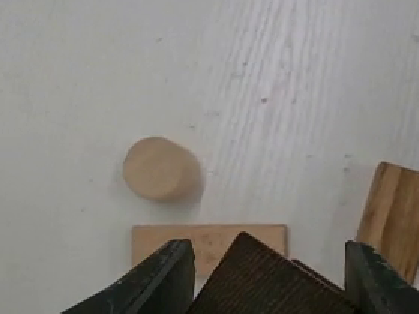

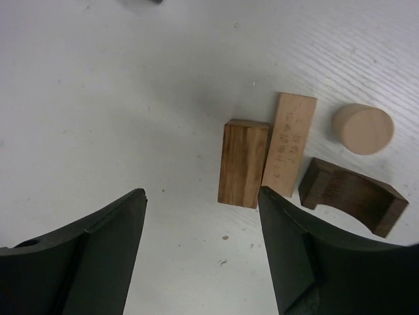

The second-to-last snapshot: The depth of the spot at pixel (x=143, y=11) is 31.6 cm.
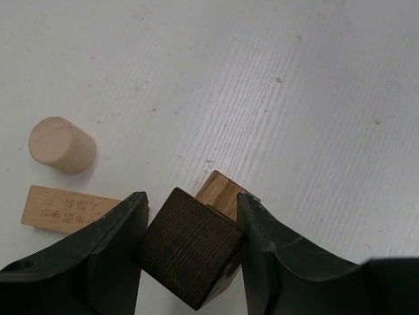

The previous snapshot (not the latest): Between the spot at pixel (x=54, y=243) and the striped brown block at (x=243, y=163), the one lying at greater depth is the striped brown block at (x=243, y=163).
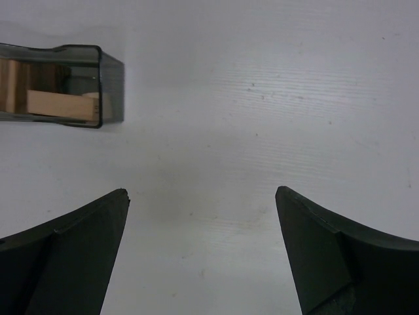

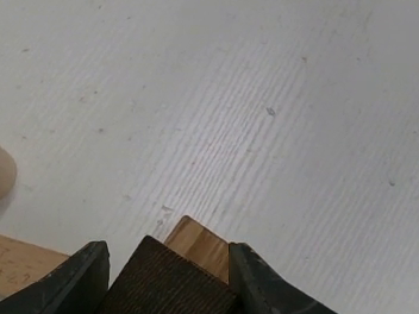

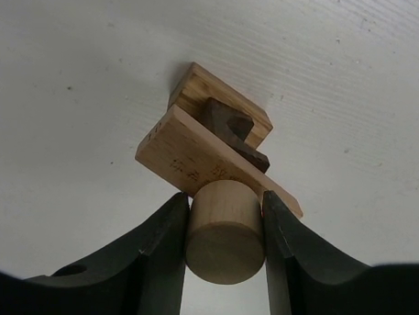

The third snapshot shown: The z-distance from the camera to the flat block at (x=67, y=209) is 20.4 cm.
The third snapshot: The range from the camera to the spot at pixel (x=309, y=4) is 23.0 cm.
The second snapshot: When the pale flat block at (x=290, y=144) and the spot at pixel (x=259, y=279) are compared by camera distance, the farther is the spot at pixel (x=259, y=279).
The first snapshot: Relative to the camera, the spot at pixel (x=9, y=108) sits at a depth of 32.6 cm.
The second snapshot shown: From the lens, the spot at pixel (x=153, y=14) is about 19.4 cm away.
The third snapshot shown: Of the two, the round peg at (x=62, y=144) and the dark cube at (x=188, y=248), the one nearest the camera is the dark cube.
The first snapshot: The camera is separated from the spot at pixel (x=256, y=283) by 11.8 cm.
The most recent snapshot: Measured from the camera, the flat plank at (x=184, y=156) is 14.4 cm away.
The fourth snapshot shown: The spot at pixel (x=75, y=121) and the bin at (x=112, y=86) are 5.7 cm apart.
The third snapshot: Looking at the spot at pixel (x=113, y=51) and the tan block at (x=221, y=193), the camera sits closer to the tan block at (x=221, y=193).
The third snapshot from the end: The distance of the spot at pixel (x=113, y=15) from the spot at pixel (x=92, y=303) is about 30.6 cm.
